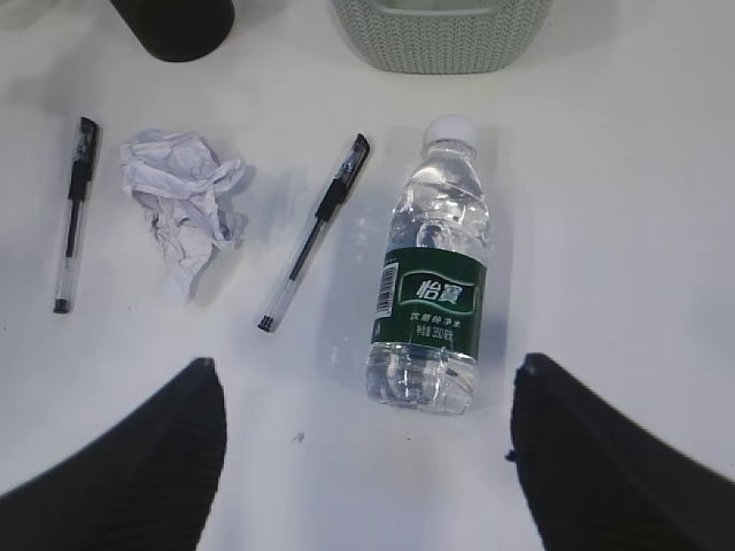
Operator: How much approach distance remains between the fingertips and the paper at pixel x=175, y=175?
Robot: I'd say 0.251 metres.
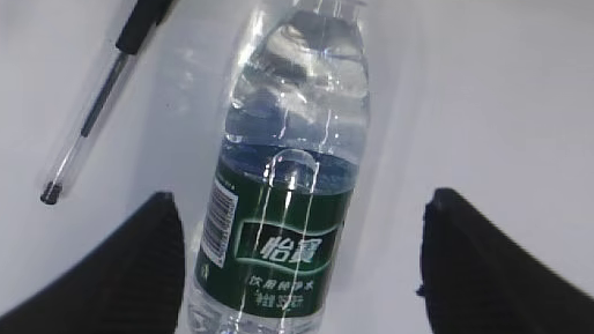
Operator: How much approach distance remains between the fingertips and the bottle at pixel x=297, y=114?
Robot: I'd say 0.094 metres.
